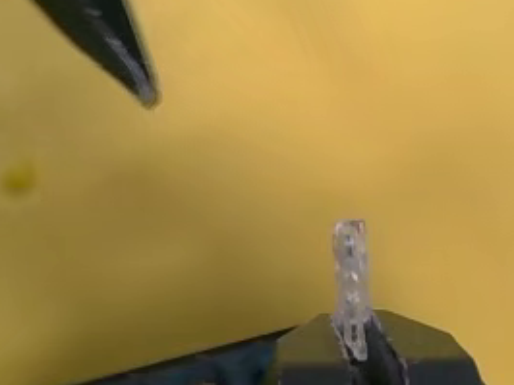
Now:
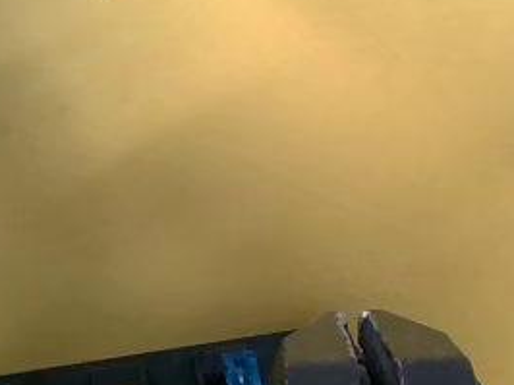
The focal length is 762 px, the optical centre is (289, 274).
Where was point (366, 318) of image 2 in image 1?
on the gripper
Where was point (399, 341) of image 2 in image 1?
on the gripper
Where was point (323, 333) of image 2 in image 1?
on the gripper
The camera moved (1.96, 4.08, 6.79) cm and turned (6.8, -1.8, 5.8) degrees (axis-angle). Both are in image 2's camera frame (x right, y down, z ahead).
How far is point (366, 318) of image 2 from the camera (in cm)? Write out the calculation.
Same point in image 1: it moves with the camera, so can't triangulate
Depth by eye ≈ 9.4 cm
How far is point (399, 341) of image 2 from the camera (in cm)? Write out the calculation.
Same point in image 1: it moves with the camera, so can't triangulate
Depth by eye ≈ 8.2 cm
